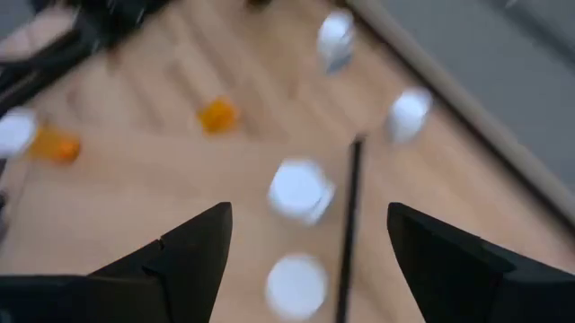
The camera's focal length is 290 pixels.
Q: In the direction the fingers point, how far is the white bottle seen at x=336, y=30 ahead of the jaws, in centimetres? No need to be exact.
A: 36 centimetres.
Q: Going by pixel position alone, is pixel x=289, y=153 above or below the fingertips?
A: Above.
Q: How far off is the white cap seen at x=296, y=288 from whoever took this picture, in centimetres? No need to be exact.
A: 22 centimetres.
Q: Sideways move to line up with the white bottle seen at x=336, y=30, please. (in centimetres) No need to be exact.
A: Right by 6 centimetres.
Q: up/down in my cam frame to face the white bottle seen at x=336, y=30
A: Up.
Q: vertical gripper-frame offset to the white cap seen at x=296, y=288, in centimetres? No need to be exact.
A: Down by 11 centimetres.
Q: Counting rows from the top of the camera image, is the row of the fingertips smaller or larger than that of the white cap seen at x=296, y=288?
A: Smaller.
